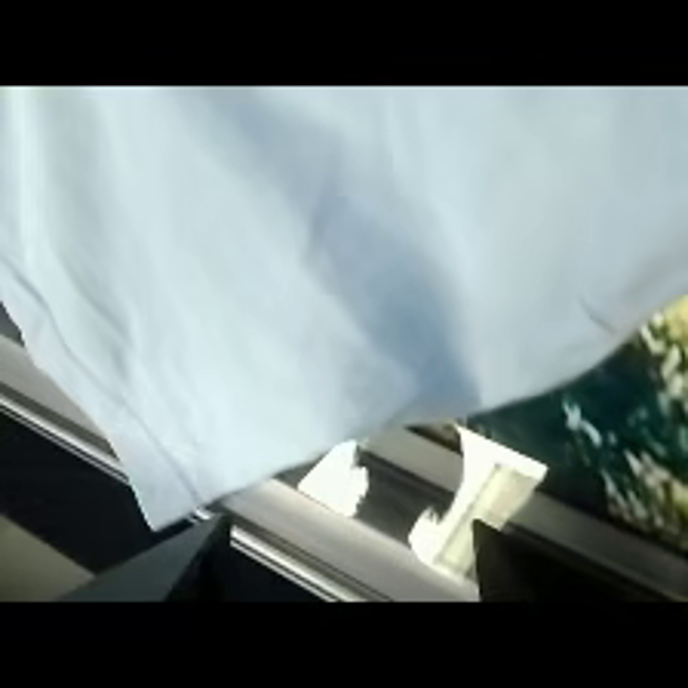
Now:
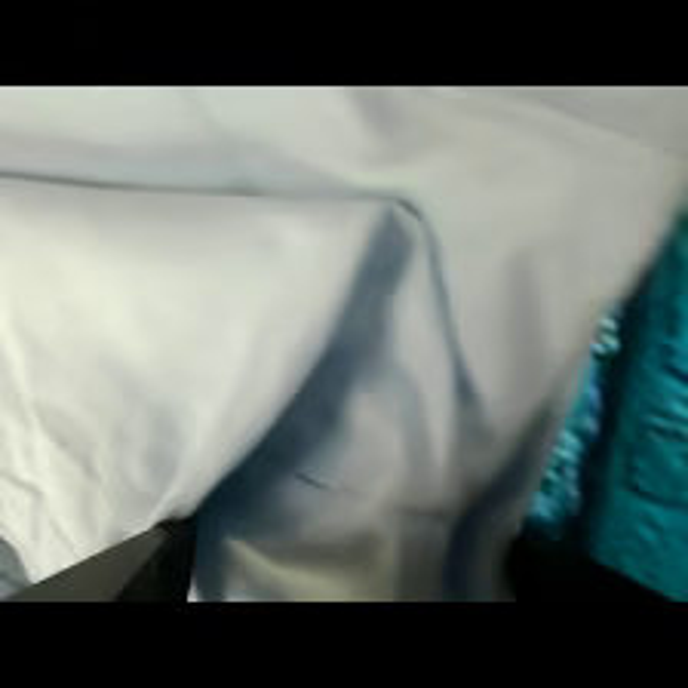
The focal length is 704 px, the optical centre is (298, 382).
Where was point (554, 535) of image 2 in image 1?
on the gripper
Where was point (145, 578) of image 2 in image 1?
on the gripper
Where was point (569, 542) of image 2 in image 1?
on the gripper
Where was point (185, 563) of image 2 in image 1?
on the gripper
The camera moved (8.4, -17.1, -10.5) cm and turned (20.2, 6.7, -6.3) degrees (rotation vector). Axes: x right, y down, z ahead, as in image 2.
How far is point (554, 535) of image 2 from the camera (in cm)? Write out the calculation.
Same point in image 1: it moves with the camera, so can't triangulate
Estimated depth ~ 13.8 cm
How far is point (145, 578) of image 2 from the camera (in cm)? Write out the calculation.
Same point in image 1: it moves with the camera, so can't triangulate
Estimated depth ~ 13.7 cm
